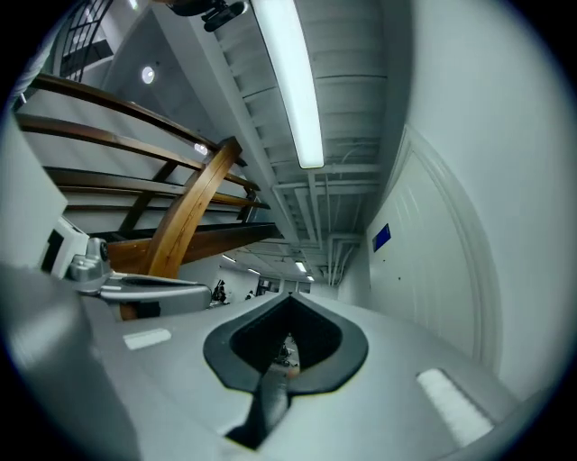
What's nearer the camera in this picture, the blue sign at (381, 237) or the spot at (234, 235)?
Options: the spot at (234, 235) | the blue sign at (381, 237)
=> the blue sign at (381, 237)
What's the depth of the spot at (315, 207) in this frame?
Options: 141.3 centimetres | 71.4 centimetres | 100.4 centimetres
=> 141.3 centimetres
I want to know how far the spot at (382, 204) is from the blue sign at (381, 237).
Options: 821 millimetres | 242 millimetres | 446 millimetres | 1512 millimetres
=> 242 millimetres
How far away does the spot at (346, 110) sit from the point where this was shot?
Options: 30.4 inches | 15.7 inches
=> 30.4 inches
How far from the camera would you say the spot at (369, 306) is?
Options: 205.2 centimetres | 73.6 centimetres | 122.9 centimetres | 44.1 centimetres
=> 122.9 centimetres
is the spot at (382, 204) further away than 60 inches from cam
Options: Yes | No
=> No
